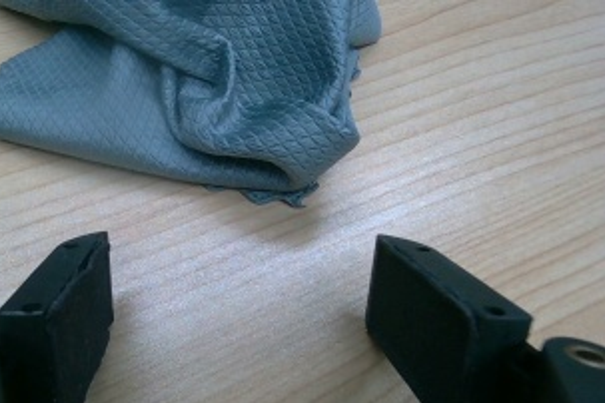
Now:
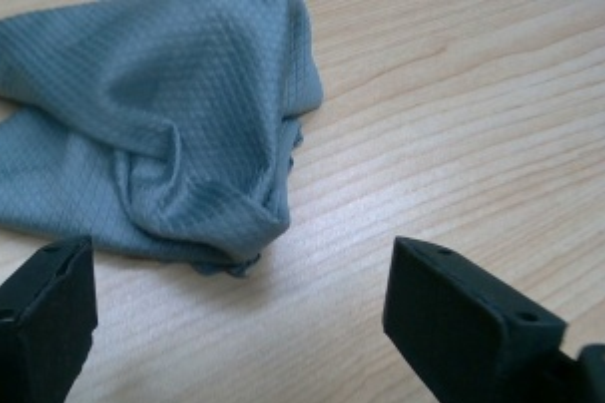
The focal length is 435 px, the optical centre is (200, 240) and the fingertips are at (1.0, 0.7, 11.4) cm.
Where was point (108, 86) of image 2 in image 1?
out of view
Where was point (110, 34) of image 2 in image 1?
out of view
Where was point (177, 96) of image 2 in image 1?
[231, 10]
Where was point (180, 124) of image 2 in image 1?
[234, 42]
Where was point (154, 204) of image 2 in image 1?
[207, 119]
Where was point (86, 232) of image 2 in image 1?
[130, 152]
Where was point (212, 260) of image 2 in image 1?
[267, 186]
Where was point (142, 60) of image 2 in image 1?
out of view
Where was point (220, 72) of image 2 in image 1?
out of view
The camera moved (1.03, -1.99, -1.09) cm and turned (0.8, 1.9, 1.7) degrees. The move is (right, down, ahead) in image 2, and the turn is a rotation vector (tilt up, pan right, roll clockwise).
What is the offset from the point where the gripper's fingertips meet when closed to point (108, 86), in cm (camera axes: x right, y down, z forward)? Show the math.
Match in image 1: out of view, so can't triangulate
Depth ≈ 13.4 cm
Right of the camera = (x - centre x) * depth / focal length = (108 - 200) * 13.4 / 435 = -2.8 cm
Down from the camera = (y - centre y) * depth / focal length = (86 - 240) * 13.4 / 435 = -4.7 cm
Offset = (right, down, depth) - fingertips = (-2.8, -4.7, 13.4) - (1.0, 0.7, 11.4) = (-3.8, -5.4, 2.0) cm
Would closing now pinch that exact spot? no
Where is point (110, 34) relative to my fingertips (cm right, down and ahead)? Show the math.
Match in image 1: out of view, so can't triangulate
Depth ≈ 13.7 cm
Right of the camera = (x - centre x) * depth / focal length = (110 - 200) * 13.7 / 435 = -2.8 cm
Down from the camera = (y - centre y) * depth / focal length = (34 - 240) * 13.7 / 435 = -6.5 cm
Offset = (right, down, depth) - fingertips = (-2.8, -6.5, 13.7) - (1.0, 0.7, 11.4) = (-3.8, -7.2, 2.3) cm
Would closing now pinch that exact spot? no
